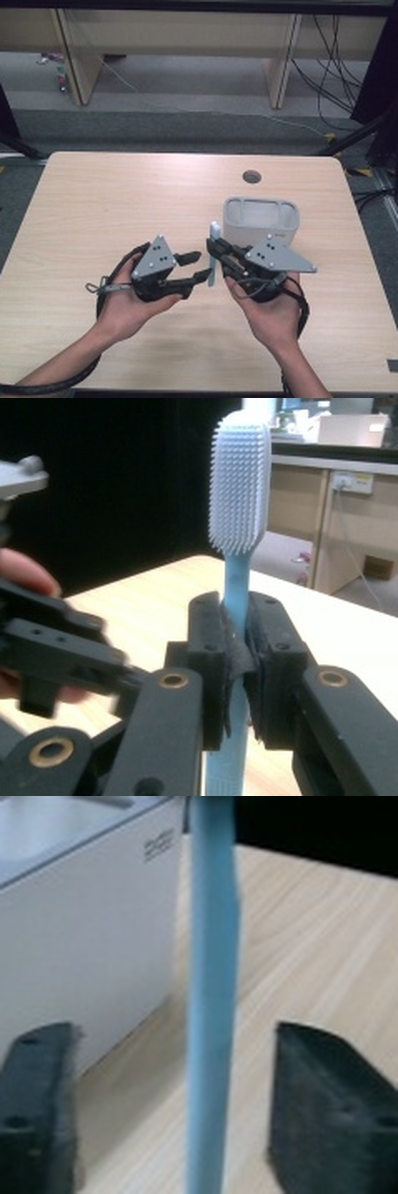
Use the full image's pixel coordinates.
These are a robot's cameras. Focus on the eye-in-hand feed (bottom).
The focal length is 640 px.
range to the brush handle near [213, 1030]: 10.2 cm
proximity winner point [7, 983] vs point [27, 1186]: point [27, 1186]
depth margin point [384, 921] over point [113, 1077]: 12.2 cm
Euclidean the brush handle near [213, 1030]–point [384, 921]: 33.1 cm
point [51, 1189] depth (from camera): 7.5 cm
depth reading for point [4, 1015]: 22.0 cm
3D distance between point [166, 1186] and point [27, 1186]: 17.8 cm
